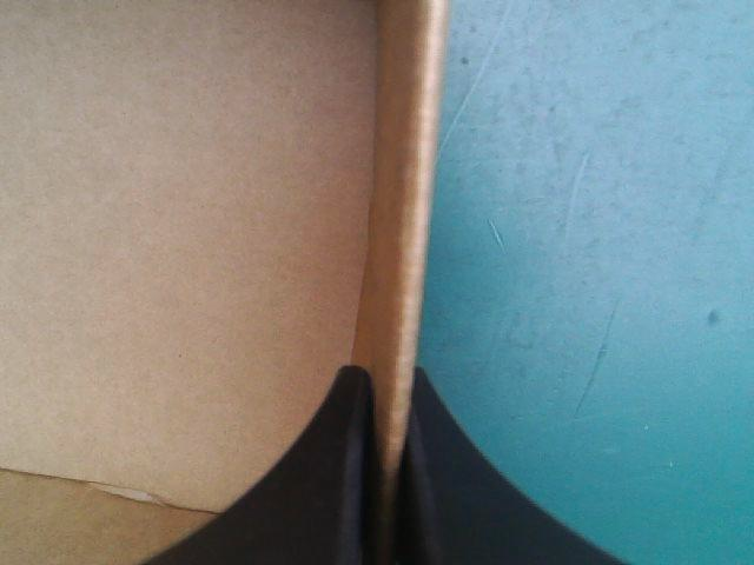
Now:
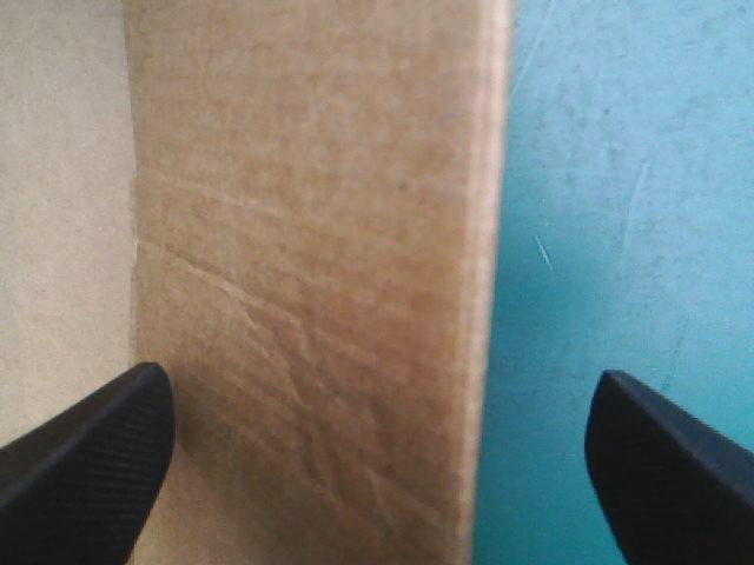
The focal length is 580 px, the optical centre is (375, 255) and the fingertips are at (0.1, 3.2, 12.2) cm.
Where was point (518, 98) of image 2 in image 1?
[476, 96]
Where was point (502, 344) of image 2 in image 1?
[458, 317]
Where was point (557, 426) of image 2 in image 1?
[507, 392]
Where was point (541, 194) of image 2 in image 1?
[495, 182]
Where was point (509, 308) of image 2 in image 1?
[465, 285]
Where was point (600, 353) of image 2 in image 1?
[544, 325]
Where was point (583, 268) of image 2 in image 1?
[531, 249]
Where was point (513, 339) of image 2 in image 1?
[469, 313]
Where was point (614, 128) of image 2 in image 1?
[558, 125]
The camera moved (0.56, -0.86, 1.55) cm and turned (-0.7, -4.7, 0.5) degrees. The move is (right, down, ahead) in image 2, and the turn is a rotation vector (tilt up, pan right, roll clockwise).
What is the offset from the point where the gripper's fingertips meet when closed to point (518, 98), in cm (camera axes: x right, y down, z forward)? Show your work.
Same point in image 1: (476, 96)
Lens distortion: small
Without the rotation = (476, 96) rotated by (0.7, 4.7, -0.5) degrees = (525, 84)
Parallax in y = 84 - 98 = -14 px
Pixels from centre = 84 - 255 = -171 px
Depth = (focal length * move down - pixels from centre * move ahead) / parallax = (580 * (-0.86) - (-171) * 1.55) / (-14) = (-498.8 - (-265.05)) / (-14) = -233.75 / (-14) = 16.7 cm
Right of the camera = (x - centre x) * depth / focal length = (518 - 375) * 16.7 / 580 = 4.1 cm
Down from the camera = (y - centre y) * depth / focal length = (98 - 255) * 16.7 / 580 = -4.5 cm
From the fingertips = (right, down, depth) - fingertips = (4.1, -4.5, 16.7) - (0.1, 3.2, 12.2) = (4.0, -7.7, 4.5) cm
Between the fingers? no
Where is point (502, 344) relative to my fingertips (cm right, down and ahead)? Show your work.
Same point in image 1: (458, 317)
Lens distortion: small
Without the rotation = (458, 317) rotated by (0.7, 4.7, -0.5) degrees = (508, 310)
Parallax in y = 310 - 344 = -34 px
Pixels from centre = 310 - 255 = 55 px
Depth = (focal length * move down - pixels from centre * move ahead) / parallax = (580 * (-0.86) - 55 * 1.55) / (-34) = (-498.8 - 85.25) / (-34) = -584.05 / (-34) = 17.2 cm
Right of the camera = (x - centre x) * depth / focal length = (502 - 375) * 17.2 / 580 = 3.8 cm
Down from the camera = (y - centre y) * depth / focal length = (344 - 255) * 17.2 / 580 = 2.6 cm
From the fingertips = (right, down, depth) - fingertips = (3.8, 2.6, 17.2) - (0.1, 3.2, 12.2) = (3.7, -0.6, 5.0) cm
Between the fingers? no
